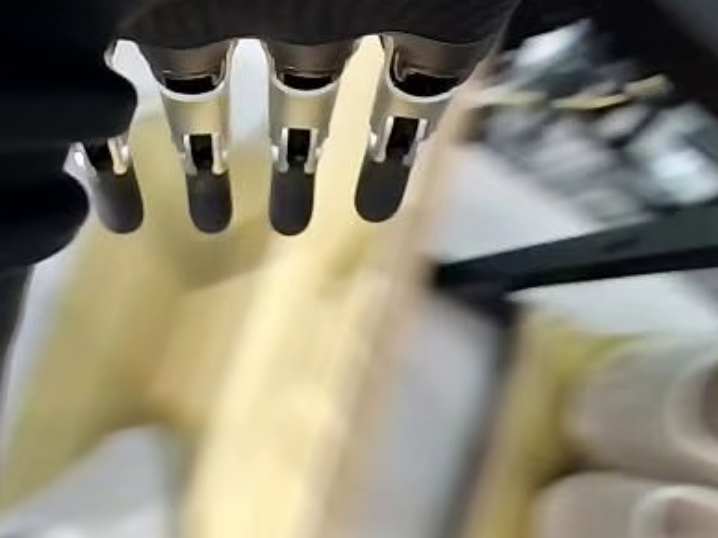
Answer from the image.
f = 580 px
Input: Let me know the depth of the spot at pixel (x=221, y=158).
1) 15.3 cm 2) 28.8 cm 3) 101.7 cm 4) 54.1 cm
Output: 1
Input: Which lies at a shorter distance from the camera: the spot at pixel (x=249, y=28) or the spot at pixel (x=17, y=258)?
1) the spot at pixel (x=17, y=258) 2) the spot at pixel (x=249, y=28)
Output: 1
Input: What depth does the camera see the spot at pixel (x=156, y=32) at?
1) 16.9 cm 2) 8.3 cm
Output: 2
